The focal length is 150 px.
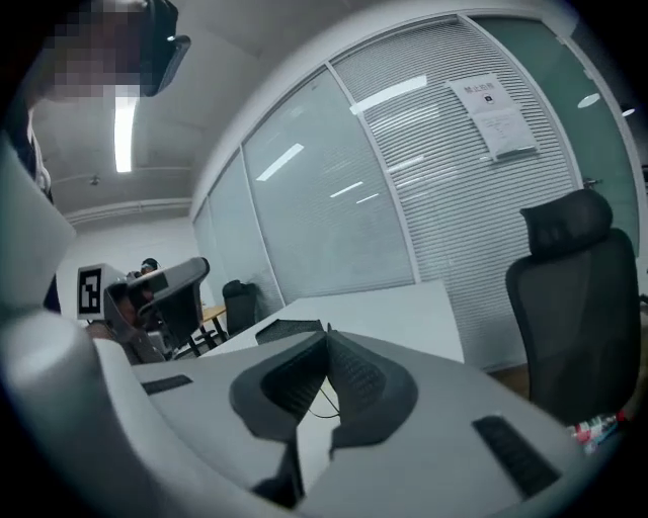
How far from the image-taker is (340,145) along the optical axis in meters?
0.794

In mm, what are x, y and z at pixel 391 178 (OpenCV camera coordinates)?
(327, -406, 700)

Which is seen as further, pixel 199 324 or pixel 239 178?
pixel 239 178

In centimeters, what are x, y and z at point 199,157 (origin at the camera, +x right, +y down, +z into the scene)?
(-216.0, -170.4, 186.3)

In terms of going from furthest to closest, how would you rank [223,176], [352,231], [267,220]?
1. [223,176]
2. [267,220]
3. [352,231]

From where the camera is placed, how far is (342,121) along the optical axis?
0.748 meters

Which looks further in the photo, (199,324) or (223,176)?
(223,176)

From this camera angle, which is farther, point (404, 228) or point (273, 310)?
point (273, 310)

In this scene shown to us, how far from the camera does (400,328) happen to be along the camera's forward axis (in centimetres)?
45.0

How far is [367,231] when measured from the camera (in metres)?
0.840

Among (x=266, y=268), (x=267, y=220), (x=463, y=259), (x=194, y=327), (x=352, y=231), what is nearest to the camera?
(x=194, y=327)

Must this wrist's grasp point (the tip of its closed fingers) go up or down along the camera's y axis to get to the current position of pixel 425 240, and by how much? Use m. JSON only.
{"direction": "up", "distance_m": 0.140}

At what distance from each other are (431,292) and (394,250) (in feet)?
0.963

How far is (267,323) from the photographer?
2.747 ft

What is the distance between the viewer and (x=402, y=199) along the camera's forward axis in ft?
2.302

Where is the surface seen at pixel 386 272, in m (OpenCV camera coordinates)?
(0.333, 0.085, 0.833)

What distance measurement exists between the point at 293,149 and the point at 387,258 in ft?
3.271

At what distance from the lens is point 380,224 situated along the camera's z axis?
0.794m

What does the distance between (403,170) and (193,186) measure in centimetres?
333.3

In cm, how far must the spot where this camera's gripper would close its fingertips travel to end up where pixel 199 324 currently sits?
19.0

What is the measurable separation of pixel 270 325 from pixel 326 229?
0.643 m

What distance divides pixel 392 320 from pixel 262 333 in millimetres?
514

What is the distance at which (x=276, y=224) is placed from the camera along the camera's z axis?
1.190 meters

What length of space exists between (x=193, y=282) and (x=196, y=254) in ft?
11.170

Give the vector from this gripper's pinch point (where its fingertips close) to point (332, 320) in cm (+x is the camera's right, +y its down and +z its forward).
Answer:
(3.1, 23.3, 56.1)

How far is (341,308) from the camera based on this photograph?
77.3 centimetres

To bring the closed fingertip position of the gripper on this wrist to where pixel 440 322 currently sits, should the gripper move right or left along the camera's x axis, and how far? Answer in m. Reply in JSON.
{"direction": "right", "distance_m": 0.361}
